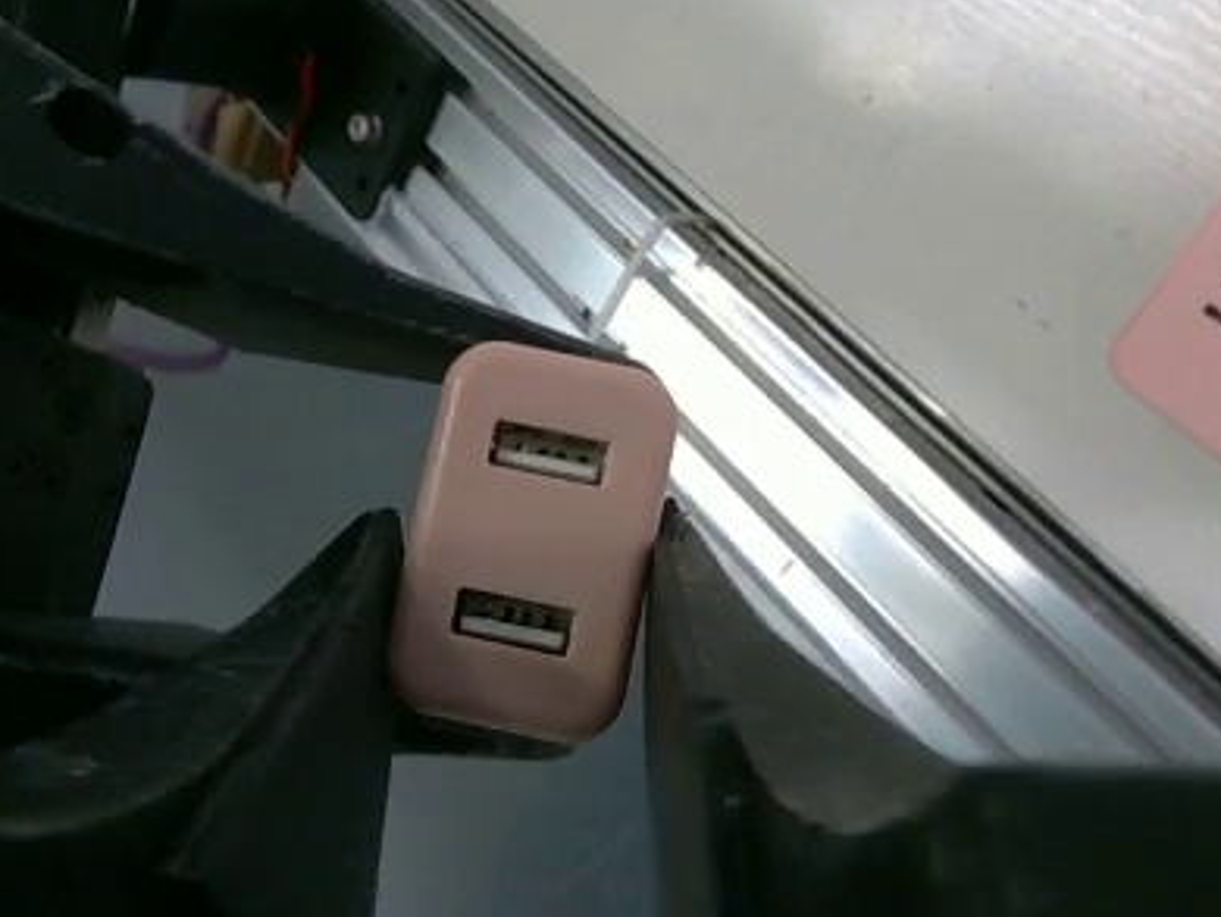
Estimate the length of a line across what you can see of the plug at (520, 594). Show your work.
Actual size ≈ 3.9 cm
Edge pixels: (494, 727), (568, 359)
Apparent size = √((568 - 494)² + (727 - 359)²) = 375 px
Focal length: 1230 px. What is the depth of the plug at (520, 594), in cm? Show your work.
Distance from the camera = focal length × actual size / apparent size = 1230 × 3.9 / 375 = 12.8 cm
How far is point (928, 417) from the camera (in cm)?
32.2
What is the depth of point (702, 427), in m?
0.371
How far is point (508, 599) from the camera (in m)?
0.129
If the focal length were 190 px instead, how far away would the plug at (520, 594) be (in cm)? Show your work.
Distance from the camera = focal length × actual size / apparent size = 190 × 3.9 / 375 = 2.0 cm
